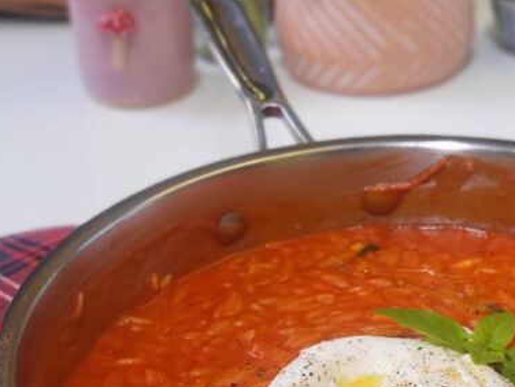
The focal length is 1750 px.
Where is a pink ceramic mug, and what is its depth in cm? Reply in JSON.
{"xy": [130, 26], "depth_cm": 102.6}
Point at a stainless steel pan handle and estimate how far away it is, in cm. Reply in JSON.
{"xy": [234, 44], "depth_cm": 88.3}
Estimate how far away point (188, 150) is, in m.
1.01
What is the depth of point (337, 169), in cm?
84.5
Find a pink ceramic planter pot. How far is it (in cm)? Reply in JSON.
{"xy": [378, 26], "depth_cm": 105.0}
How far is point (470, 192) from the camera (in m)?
0.86
